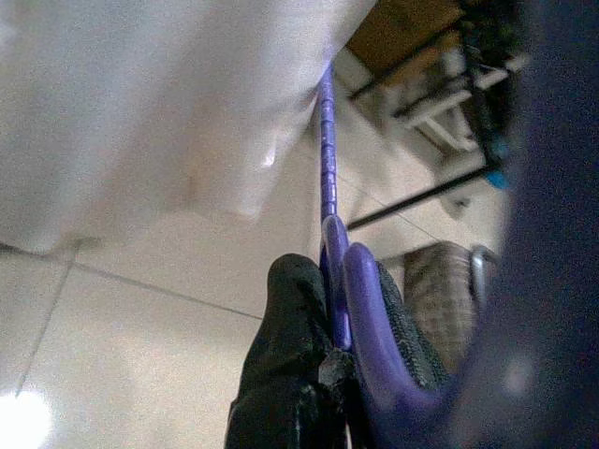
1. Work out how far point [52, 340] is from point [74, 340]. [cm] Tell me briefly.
They're about 3.3 centimeters apart.
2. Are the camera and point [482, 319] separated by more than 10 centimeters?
Nope
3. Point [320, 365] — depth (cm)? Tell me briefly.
Depth: 6.1 centimeters.
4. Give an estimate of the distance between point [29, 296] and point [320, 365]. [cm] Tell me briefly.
approx 74.5 centimeters
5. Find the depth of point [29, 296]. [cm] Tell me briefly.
Maybe 63.3 centimeters.
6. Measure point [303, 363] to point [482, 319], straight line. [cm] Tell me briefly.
Around 2.9 centimeters, point to point.
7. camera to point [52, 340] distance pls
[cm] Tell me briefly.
64.2 centimeters or so.
